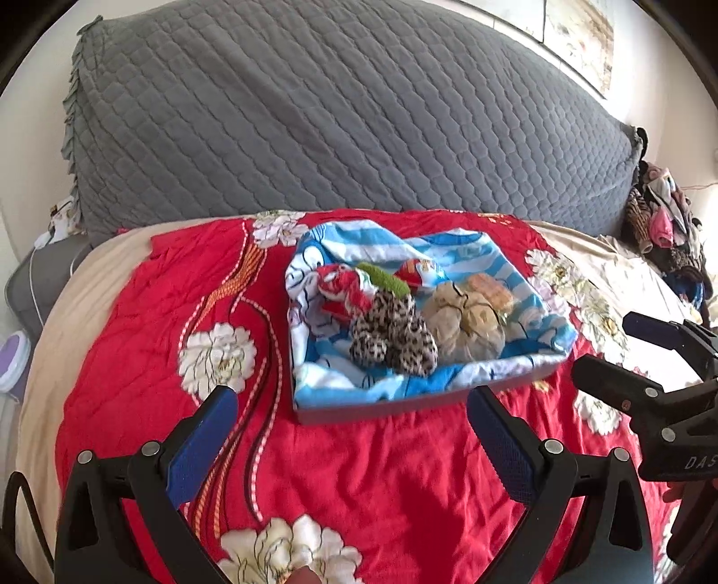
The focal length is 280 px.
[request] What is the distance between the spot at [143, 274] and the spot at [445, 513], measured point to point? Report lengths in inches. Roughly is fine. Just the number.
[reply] 18
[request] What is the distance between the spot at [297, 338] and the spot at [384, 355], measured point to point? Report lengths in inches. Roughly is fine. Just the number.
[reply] 3
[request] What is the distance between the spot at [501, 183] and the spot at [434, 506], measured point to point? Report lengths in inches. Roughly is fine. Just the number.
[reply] 30
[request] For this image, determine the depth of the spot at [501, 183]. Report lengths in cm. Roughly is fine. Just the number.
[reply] 63
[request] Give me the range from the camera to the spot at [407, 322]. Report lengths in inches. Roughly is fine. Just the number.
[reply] 9
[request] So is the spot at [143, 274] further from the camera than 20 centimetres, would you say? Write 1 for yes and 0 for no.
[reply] 1
